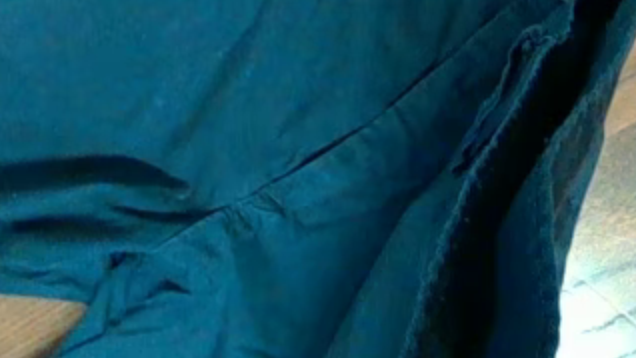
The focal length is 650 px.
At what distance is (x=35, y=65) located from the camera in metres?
0.33

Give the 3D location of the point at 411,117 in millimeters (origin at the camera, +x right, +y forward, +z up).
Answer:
(41, 279, 27)

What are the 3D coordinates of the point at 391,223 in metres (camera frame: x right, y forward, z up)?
(0.034, 0.293, -0.020)

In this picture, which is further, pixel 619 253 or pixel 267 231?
pixel 267 231

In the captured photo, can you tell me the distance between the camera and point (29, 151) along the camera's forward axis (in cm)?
34.2

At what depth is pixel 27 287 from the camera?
1.148ft

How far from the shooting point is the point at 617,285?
0.27m

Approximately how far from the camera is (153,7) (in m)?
0.31

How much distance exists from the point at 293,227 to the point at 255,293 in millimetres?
39

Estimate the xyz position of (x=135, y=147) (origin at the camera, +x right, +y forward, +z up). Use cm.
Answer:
(-8.5, 32.5, 1.5)

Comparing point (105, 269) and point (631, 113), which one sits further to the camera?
point (105, 269)

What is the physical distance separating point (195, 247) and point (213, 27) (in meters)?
0.10

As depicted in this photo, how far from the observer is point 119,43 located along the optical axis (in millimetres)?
319

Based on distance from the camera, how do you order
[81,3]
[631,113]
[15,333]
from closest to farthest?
[631,113], [81,3], [15,333]

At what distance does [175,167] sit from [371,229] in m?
0.10

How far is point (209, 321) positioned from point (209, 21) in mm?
142

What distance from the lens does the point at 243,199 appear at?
309 millimetres

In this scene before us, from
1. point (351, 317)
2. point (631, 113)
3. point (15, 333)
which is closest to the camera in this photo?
point (631, 113)

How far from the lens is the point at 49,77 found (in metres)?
0.33

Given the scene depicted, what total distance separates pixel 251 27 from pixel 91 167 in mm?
107

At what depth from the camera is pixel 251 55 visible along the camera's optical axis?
30.1 centimetres

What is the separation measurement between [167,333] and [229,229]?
65 mm

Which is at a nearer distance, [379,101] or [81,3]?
[379,101]
